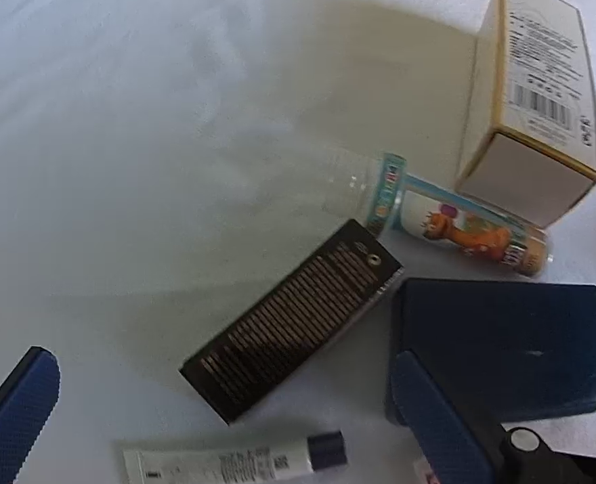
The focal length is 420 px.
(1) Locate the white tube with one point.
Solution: [233, 464]
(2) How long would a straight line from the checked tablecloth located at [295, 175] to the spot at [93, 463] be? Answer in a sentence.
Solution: I don't see a checked tablecloth.
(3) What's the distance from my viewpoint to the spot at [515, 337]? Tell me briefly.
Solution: Roughly 129 mm.
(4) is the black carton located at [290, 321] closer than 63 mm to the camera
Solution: no
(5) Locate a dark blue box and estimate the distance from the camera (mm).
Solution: [506, 346], 128 mm
